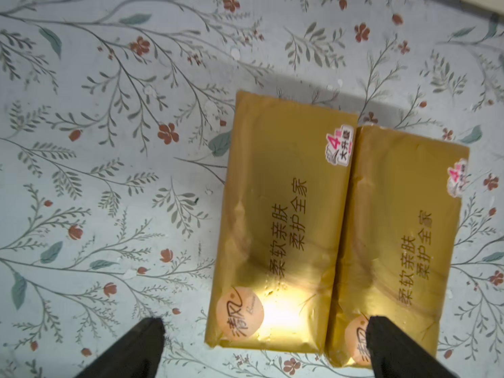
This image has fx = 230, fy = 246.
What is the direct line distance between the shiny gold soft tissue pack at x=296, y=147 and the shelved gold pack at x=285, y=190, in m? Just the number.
0.026

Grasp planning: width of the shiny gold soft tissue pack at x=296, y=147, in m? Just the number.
0.153

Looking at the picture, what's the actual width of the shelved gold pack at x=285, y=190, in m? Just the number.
0.076

